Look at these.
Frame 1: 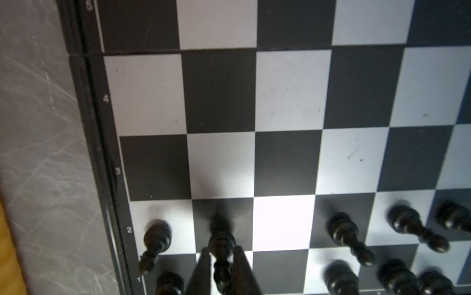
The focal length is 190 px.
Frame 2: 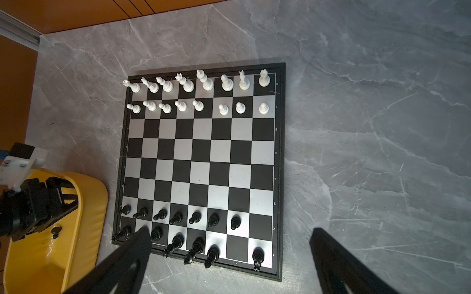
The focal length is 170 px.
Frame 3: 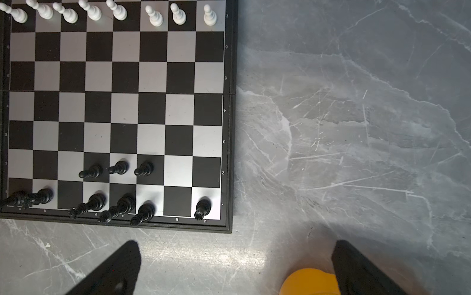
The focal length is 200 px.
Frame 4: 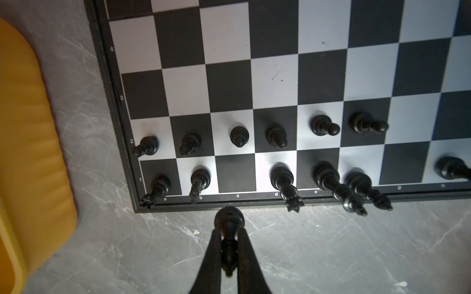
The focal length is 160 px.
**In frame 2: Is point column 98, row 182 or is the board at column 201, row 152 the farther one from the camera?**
Farther: point column 98, row 182

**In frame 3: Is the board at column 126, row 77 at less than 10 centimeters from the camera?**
No.

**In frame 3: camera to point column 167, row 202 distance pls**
About 25.3 centimeters.

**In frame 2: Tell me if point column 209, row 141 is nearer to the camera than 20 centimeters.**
No.

